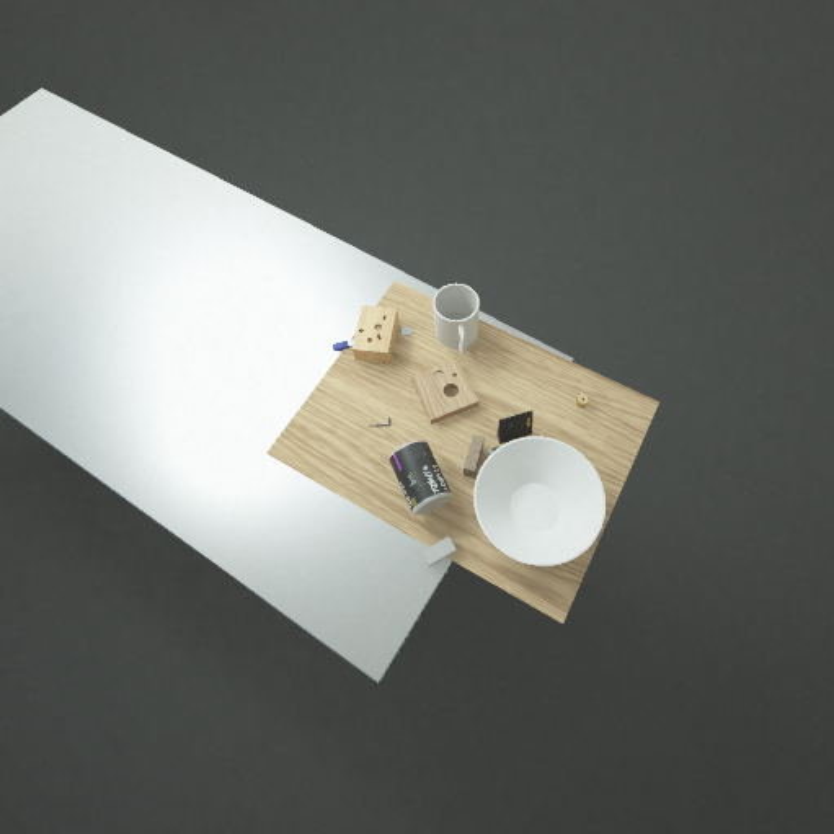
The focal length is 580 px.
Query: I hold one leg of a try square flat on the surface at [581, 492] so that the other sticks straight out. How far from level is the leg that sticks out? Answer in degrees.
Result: 45
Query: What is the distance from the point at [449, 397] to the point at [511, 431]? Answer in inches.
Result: 5.3
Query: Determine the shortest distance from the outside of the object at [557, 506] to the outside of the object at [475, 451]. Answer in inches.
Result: 0.9
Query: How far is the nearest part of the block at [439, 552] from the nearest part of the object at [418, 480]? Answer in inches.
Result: 2.1
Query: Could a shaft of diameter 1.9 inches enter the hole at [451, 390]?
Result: Nope.
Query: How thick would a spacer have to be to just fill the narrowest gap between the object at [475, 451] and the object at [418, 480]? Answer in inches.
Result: 1.5
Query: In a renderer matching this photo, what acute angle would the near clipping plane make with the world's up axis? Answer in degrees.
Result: 66
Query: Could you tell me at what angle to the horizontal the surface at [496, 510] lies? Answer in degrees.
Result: 44
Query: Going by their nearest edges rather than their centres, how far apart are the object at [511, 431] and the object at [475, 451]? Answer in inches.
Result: 1.2
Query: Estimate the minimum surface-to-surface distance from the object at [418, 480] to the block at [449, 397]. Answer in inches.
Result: 2.1
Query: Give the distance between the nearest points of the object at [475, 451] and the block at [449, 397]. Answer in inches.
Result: 2.5
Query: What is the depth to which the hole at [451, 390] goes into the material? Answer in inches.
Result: 0.8
